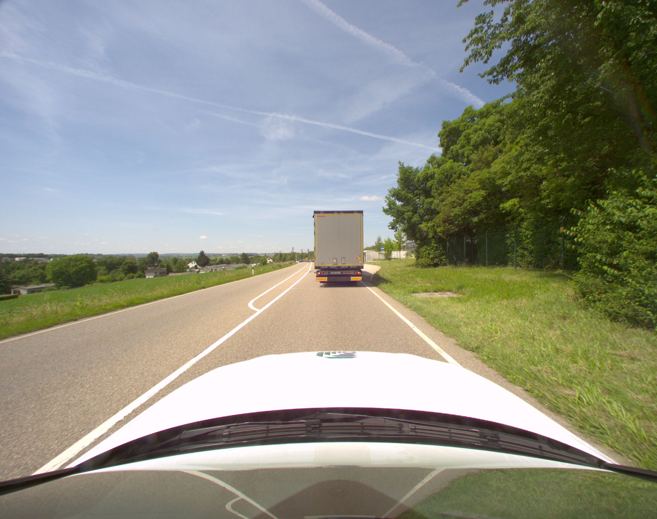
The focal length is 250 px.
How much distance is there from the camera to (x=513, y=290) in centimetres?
838

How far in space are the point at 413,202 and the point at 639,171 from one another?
18.0 metres

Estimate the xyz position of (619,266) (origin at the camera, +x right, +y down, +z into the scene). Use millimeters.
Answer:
(5527, 166, 4740)

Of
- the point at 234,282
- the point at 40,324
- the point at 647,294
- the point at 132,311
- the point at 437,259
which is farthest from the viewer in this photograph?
the point at 437,259

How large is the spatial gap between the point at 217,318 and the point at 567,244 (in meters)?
9.21

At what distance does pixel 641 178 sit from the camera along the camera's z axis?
5.44 m

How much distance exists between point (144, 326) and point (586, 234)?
10767mm

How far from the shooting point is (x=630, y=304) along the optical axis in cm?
475

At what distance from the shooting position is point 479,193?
47.3 ft

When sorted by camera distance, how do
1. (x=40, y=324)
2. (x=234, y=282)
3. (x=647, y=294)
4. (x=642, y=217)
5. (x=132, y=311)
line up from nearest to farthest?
(x=647, y=294) → (x=642, y=217) → (x=40, y=324) → (x=132, y=311) → (x=234, y=282)

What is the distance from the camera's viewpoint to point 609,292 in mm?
5238

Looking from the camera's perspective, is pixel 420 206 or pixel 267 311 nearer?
pixel 267 311

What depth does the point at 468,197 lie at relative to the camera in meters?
15.0

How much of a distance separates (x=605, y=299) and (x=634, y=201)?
7.07 ft

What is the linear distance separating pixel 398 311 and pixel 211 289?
11.0 metres

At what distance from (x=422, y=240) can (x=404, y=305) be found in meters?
16.7

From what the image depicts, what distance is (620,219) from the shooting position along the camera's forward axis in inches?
198

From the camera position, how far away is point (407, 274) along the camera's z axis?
709 inches

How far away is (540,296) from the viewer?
6.87m

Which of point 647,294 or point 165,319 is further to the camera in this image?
point 165,319

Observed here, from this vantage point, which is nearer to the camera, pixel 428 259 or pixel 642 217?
pixel 642 217

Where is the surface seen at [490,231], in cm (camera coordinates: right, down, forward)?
(1041, -174, 1623)

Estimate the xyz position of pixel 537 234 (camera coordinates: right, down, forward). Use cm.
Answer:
(1097, -128, 1321)
